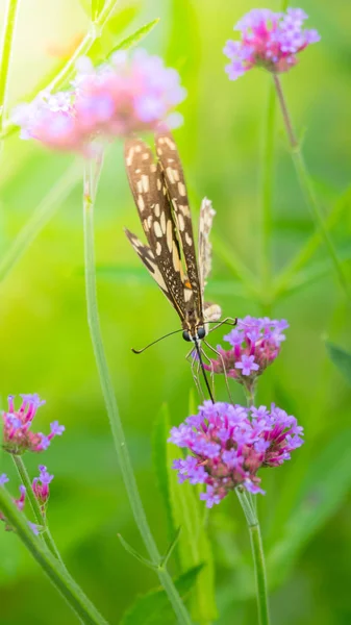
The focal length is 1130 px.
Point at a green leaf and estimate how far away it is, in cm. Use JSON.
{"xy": [192, 538], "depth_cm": 29.4}
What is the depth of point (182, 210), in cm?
28.9
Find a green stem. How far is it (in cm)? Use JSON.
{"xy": [111, 397], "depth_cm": 25.7}
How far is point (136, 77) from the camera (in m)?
0.259
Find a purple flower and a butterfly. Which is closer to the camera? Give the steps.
Purple flower: pixel (104, 102), depth ≈ 25.6 cm
Butterfly: pixel (171, 233), depth ≈ 29.7 cm
Compare the depths: 25.6 < 29.7
Answer: purple flower
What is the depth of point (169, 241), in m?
0.295
